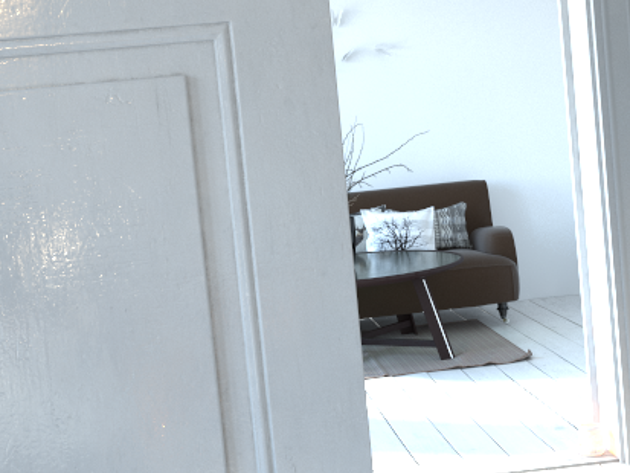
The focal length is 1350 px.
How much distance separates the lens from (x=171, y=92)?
157 cm

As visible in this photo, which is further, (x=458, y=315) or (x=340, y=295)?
(x=458, y=315)

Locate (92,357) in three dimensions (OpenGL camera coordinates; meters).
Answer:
(-0.26, -0.14, -1.57)

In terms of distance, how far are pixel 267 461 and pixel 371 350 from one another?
603cm

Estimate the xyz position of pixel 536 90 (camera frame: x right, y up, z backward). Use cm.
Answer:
(144, 95, -886)

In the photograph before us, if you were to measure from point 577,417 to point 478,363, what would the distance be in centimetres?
131

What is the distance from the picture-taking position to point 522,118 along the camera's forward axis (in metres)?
8.86

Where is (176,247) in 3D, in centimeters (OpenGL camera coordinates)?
(-16, -1, -159)

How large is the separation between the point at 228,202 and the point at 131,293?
0.52 feet

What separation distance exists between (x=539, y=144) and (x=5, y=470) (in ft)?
24.9

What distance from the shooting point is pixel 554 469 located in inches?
194

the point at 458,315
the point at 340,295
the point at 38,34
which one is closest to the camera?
the point at 38,34

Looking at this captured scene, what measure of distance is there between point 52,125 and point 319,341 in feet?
1.34

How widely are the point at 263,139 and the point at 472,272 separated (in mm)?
6396

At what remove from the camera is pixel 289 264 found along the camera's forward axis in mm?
1623

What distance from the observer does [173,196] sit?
5.19ft

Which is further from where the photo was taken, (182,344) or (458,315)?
(458,315)

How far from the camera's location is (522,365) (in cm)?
685

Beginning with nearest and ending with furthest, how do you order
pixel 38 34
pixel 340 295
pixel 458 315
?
pixel 38 34
pixel 340 295
pixel 458 315

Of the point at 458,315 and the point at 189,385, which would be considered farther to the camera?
the point at 458,315

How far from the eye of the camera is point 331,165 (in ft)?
5.34

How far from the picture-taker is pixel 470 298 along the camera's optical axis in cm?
791

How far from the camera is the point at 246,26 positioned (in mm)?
1591
